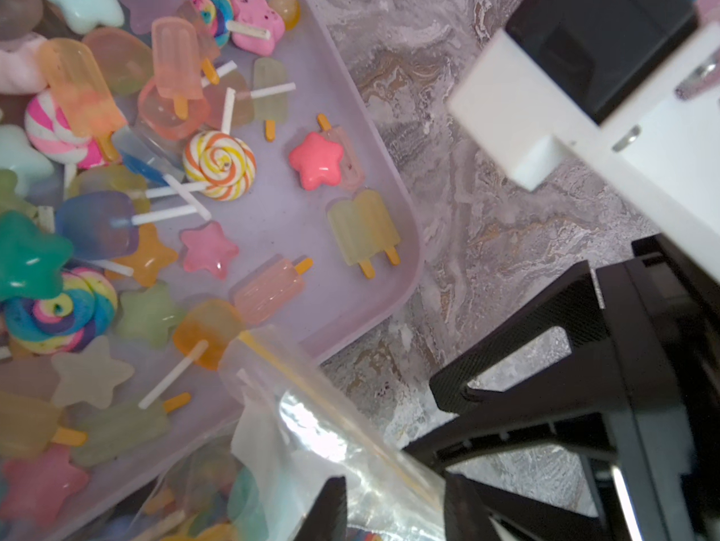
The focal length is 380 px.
Operator: Which way, up or down in the wrist camera picture, should the jaws move so they point straight at the lilac tray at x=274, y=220?
Robot: Up.
Operator: Estimate how far from the lens the lilac tray is. (in cm)
Robot: 16.5 cm.
Operator: Exercise: find the lateral displacement from the fingertips to the lilac tray. (in cm)
Robot: 5.3 cm left.
